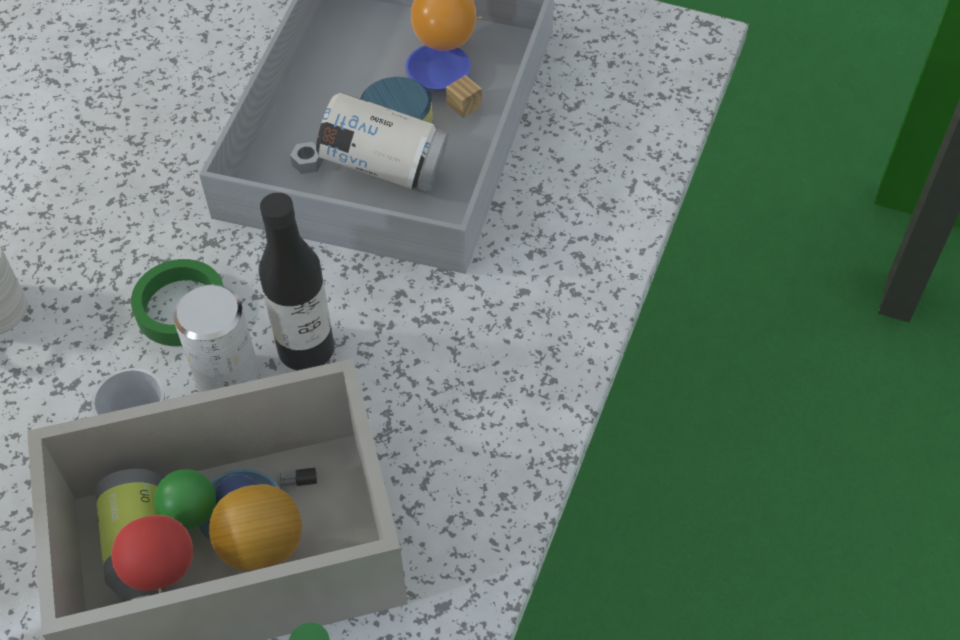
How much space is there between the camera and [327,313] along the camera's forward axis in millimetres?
1309

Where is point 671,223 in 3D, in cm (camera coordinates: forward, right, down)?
(146.5, 21.6, -10.9)

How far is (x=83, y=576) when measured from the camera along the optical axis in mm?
1215

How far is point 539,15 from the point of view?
61.05 inches

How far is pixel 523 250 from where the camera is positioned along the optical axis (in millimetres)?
1440

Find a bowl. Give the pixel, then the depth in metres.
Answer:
(437,67), 1.598 metres

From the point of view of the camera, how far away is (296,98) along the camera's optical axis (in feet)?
5.165

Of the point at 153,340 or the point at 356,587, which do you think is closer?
the point at 356,587

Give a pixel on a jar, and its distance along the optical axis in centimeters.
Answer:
[381,142], 142.7 centimeters

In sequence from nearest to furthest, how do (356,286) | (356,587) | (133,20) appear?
(356,587) → (356,286) → (133,20)

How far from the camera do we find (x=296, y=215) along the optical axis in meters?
1.420

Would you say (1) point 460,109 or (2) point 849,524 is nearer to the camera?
(1) point 460,109

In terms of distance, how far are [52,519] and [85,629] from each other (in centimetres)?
11.7

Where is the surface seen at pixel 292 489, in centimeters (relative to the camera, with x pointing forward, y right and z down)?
(126.6, -18.3, 16.5)

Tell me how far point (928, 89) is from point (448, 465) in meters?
1.210

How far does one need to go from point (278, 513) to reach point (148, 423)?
0.501 ft

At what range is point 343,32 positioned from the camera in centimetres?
164.1

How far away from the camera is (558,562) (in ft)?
6.331

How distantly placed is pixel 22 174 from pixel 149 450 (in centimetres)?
46.3
